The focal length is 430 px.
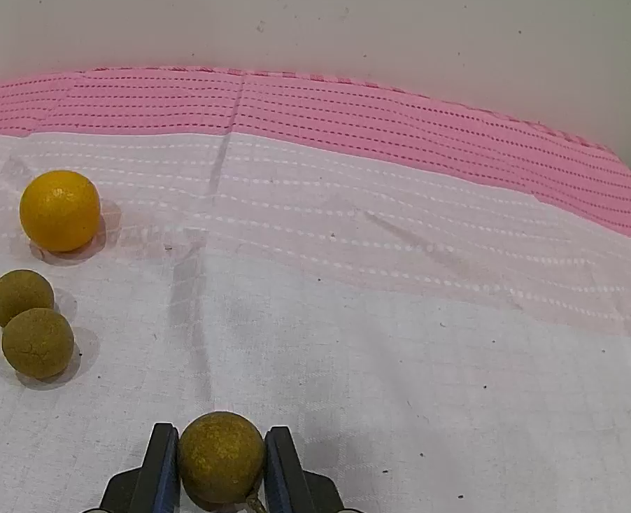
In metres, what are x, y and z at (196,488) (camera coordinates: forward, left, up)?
(0.096, 0.029, -0.060)

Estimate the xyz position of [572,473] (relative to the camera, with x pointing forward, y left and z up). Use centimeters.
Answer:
(13.5, -10.9, -7.8)

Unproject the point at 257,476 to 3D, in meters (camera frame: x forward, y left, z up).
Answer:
(0.102, 0.014, -0.058)

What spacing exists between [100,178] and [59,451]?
0.160m

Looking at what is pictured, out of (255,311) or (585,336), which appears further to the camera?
(585,336)

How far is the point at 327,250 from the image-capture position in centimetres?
19.9

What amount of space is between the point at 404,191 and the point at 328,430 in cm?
16.7

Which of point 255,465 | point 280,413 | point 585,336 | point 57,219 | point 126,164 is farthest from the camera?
point 126,164

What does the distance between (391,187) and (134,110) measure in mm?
194

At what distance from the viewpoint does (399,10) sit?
0.359m

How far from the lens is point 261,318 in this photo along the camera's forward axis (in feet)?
0.523

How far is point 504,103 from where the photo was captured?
0.416 m

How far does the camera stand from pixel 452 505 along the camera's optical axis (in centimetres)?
11.8

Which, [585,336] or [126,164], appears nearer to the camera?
[585,336]

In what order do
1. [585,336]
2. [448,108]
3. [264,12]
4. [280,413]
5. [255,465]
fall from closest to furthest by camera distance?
[255,465] < [280,413] < [585,336] < [264,12] < [448,108]

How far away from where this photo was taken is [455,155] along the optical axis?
32.4 centimetres

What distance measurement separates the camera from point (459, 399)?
0.497 feet

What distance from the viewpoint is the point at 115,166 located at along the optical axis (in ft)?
0.750

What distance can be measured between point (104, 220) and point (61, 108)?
177 millimetres

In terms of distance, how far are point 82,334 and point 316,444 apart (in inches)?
3.62

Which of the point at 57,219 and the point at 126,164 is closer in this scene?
the point at 57,219

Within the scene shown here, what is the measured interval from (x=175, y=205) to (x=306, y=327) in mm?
94

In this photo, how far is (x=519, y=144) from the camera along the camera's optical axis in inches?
14.68
